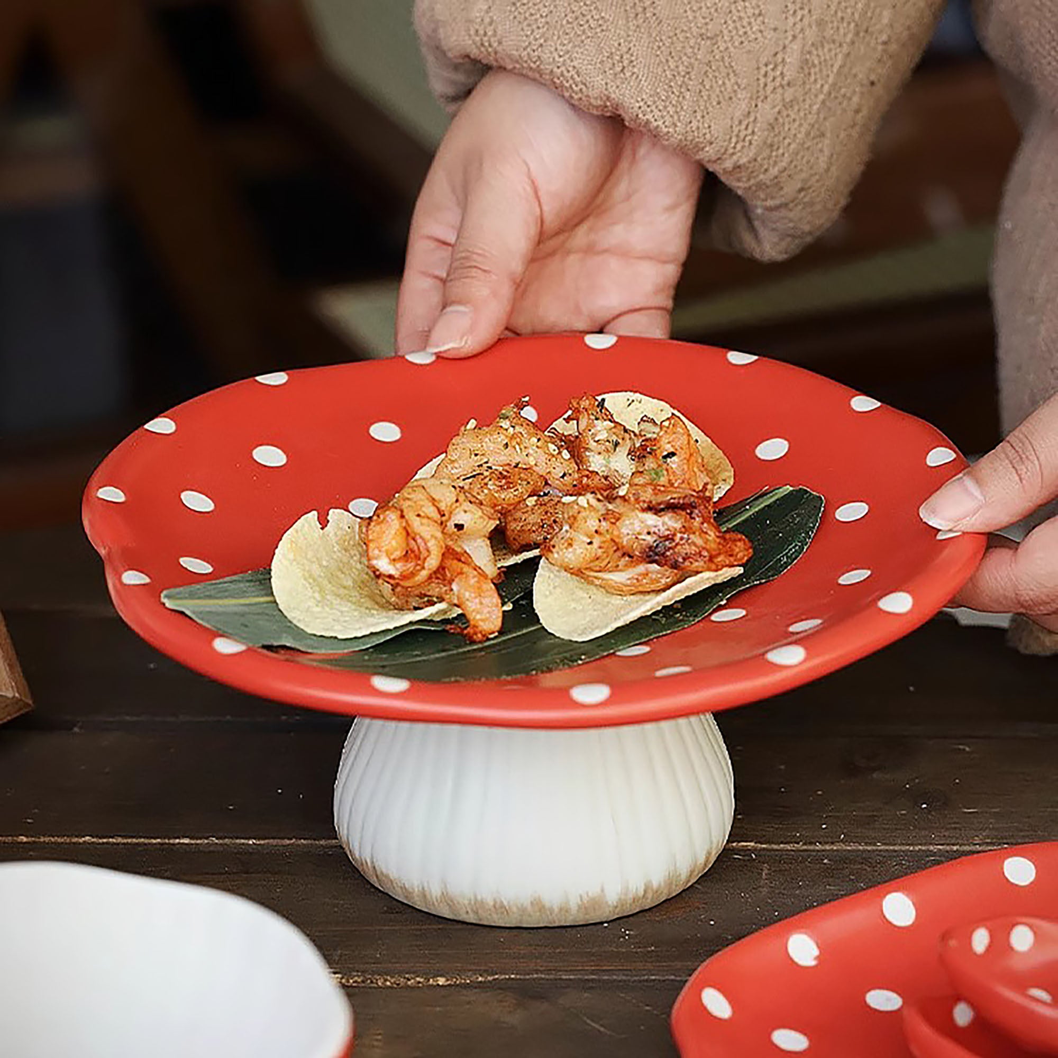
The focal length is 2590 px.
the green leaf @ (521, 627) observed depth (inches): 28.3
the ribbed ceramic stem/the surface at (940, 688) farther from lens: surface at (940, 688)
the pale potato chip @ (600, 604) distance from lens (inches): 28.4
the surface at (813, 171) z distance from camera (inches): 37.7
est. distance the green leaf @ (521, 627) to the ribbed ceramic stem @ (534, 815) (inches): 2.1
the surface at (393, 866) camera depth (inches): 28.5
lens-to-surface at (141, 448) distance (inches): 29.9
